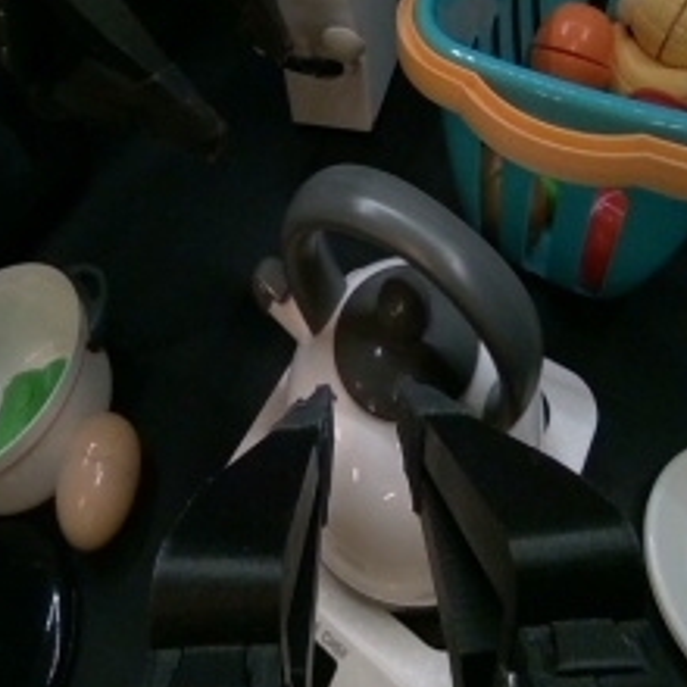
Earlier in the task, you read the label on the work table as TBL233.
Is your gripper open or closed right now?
My gripper is open.
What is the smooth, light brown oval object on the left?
It looks like a toy egg.
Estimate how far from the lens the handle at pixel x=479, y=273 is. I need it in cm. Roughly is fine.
15
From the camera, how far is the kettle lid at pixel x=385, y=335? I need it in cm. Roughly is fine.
18
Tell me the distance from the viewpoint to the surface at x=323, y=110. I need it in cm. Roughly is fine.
41
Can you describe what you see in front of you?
I see a white toy kettle with a grey handle below my gripper, with a teal basket of toy food, a white pot holding something green, and a brown egg around it on a dark surface.
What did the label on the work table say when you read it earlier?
The label on the work table said TBL233.
